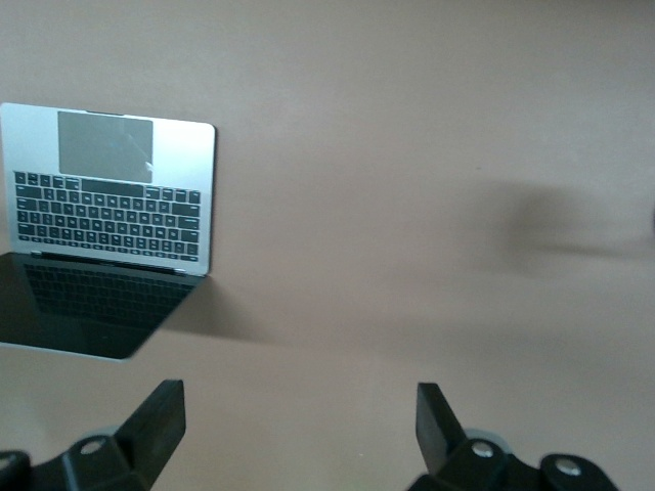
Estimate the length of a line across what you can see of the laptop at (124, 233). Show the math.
True size: about 30.4 cm
Endpoints: (9, 228), (210, 238)
Apparent size = sqrt((210 - 9)^2 + (238 - 228)^2) = 201 px
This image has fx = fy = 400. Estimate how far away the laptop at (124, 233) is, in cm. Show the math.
Distance from the camera = focal length * true size / apparent size = 400 * 30.4 / 201 = 60.5 cm
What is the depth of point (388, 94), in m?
0.512
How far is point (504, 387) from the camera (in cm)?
57.9
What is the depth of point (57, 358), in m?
0.625
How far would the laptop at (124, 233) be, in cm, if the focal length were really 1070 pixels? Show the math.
Distance from the camera = focal length * true size / apparent size = 1070 * 30.4 / 201 = 161.8 cm
